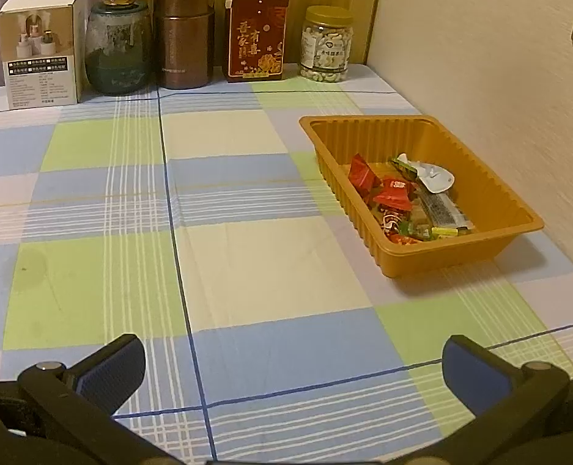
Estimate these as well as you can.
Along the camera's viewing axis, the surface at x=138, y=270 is 445 mm out.
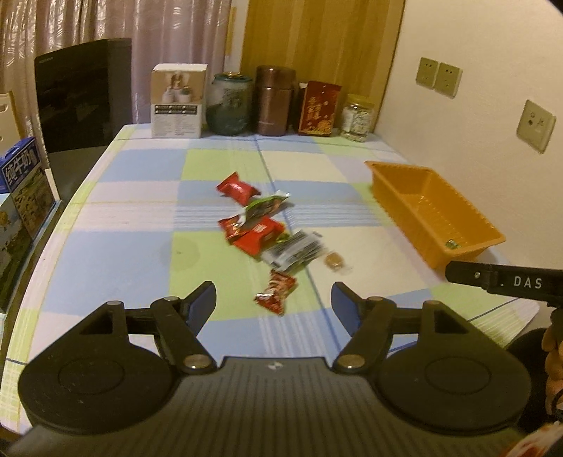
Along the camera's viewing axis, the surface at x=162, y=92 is 539 mm out.
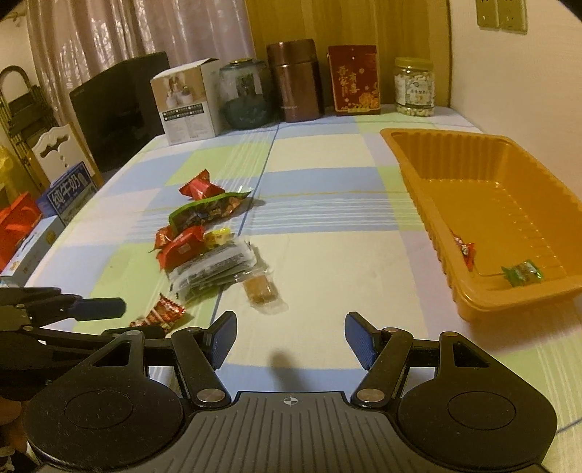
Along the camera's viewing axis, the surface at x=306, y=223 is 297 mm out.
